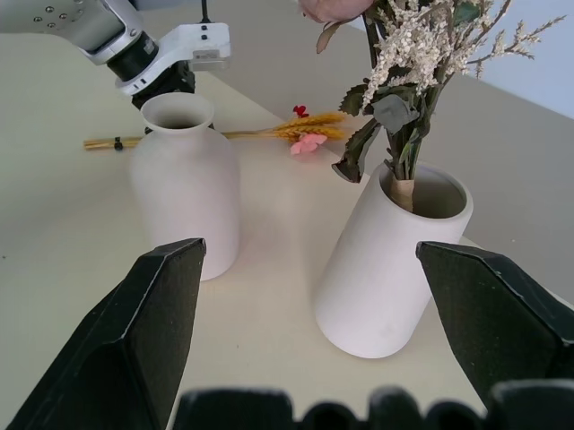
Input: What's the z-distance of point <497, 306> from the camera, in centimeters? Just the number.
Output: 6.9
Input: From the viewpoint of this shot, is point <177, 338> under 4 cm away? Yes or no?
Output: no
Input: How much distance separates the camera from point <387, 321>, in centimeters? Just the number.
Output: 24.7
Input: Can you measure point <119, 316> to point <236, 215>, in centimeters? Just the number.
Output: 22.9
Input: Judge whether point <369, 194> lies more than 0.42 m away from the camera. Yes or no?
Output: no
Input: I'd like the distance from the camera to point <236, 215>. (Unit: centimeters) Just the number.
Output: 28.8
